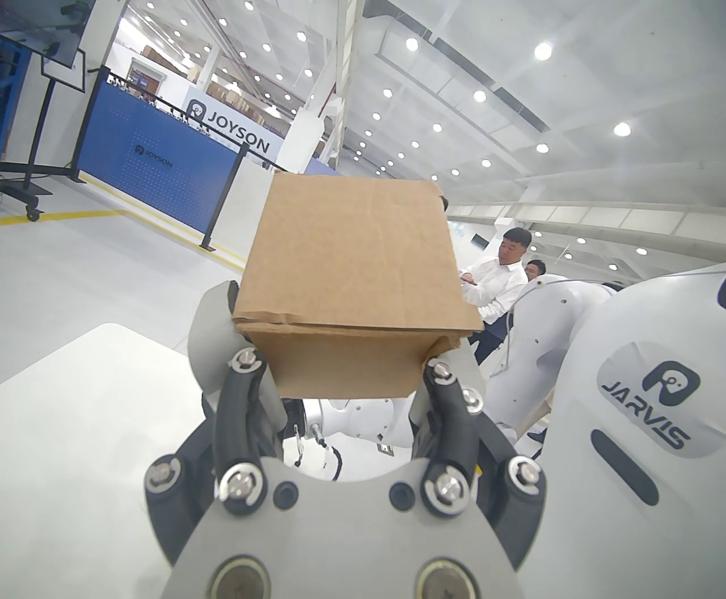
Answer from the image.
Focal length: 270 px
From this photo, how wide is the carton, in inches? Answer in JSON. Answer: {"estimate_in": 3.0}
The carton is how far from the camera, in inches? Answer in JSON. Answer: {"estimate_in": 3.9}
